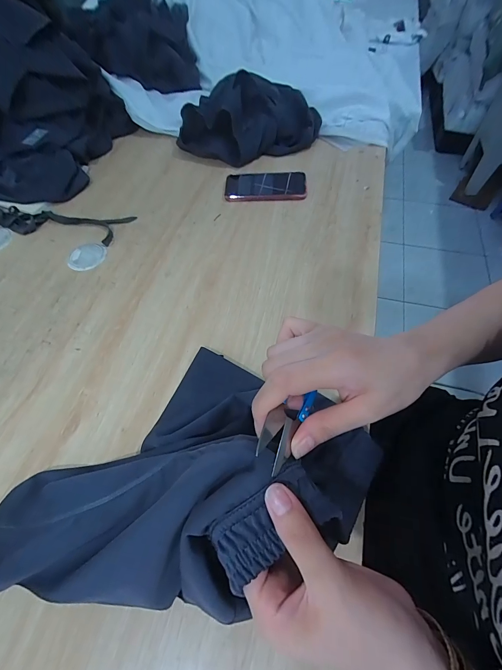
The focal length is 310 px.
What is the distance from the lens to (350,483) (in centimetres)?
29.3

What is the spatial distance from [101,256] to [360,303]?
0.450 metres

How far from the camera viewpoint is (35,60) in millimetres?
594

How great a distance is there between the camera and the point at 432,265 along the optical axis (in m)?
1.578

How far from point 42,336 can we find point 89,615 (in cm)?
34.8

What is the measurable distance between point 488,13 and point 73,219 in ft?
8.763

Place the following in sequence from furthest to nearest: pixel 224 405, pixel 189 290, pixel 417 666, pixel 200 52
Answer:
pixel 200 52, pixel 189 290, pixel 224 405, pixel 417 666

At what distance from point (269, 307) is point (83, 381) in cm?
27.8

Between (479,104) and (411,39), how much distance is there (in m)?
1.124

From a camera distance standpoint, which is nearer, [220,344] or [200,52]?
[220,344]

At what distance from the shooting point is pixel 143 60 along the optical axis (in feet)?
2.603

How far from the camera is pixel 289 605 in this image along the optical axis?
0.163 meters

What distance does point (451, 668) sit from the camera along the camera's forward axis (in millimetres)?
162

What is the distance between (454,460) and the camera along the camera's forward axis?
29.7cm

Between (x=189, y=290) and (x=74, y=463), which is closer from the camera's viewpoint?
(x=74, y=463)

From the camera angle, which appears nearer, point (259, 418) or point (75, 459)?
point (259, 418)

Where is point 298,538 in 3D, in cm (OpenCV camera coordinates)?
(2.5, 10.6, 16.1)

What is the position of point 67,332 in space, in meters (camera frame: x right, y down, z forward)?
(-0.276, -0.004, 0.462)

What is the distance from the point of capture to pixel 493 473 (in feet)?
0.671

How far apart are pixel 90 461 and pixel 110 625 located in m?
0.154

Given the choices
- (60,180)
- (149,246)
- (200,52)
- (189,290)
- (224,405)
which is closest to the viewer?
(224,405)

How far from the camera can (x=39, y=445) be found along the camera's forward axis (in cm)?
37.3

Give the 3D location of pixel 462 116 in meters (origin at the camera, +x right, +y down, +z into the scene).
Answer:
(1.272, -1.316, 1.853)
